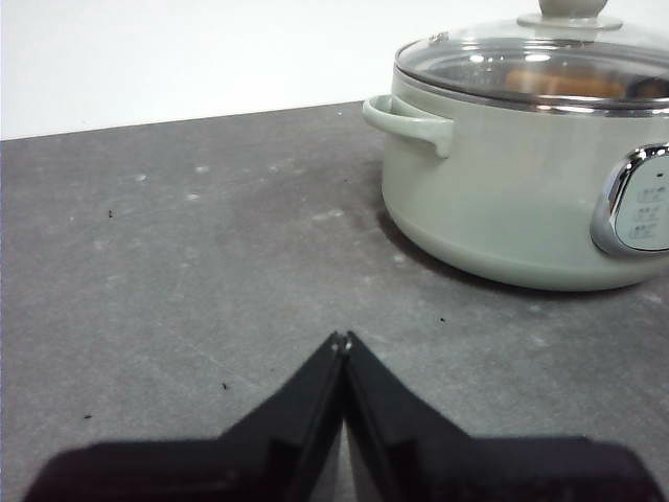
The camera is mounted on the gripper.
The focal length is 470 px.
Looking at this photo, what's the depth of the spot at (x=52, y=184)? roughly 51.1 centimeters
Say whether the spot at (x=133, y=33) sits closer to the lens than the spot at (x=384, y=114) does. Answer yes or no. no
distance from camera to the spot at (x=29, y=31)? roughly 59.5 centimeters
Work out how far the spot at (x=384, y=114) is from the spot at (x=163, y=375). roughly 20.9 centimeters
